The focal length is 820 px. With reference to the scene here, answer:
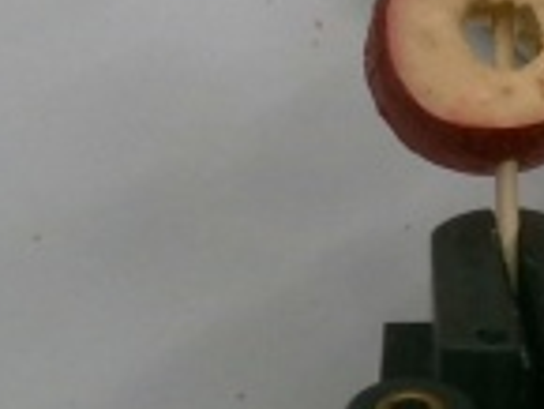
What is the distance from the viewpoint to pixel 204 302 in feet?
0.491

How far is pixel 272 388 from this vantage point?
0.455 ft

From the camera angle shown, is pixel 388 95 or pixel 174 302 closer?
pixel 388 95

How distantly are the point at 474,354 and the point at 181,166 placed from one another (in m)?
0.104

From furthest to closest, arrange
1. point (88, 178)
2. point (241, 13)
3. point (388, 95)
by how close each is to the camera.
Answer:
point (241, 13) → point (88, 178) → point (388, 95)

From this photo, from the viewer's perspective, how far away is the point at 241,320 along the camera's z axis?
0.482 ft

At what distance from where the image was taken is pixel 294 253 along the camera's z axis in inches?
6.07

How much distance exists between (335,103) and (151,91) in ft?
0.129

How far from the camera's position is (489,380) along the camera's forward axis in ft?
0.244

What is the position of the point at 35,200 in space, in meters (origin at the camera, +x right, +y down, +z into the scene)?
(-0.044, -0.001, 0.167)

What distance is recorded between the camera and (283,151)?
0.169 m

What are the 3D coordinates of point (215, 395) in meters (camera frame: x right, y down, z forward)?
(-0.009, 0.032, 0.139)

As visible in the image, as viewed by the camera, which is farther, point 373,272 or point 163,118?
point 163,118

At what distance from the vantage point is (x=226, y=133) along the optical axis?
17.4 centimetres

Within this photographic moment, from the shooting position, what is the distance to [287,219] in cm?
15.9

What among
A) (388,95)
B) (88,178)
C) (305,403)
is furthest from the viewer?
(88,178)

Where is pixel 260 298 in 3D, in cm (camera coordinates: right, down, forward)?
(-0.2, 1.7, 14.9)

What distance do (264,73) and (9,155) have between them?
0.054 meters

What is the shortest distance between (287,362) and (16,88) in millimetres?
88

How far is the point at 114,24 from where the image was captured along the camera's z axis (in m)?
0.196

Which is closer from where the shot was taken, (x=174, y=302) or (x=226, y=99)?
(x=174, y=302)

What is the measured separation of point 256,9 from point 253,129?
3.7 cm
